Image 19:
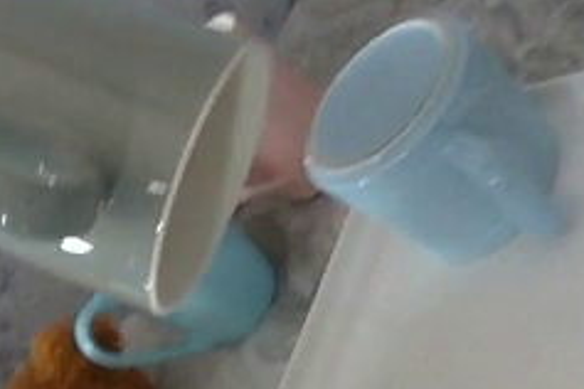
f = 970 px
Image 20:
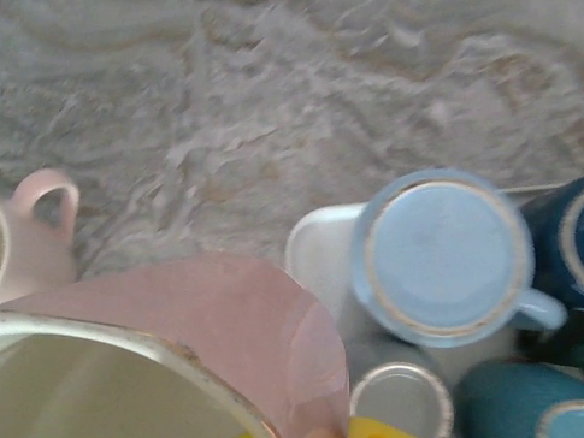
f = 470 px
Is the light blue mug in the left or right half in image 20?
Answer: right
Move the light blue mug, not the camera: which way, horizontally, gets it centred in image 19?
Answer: left
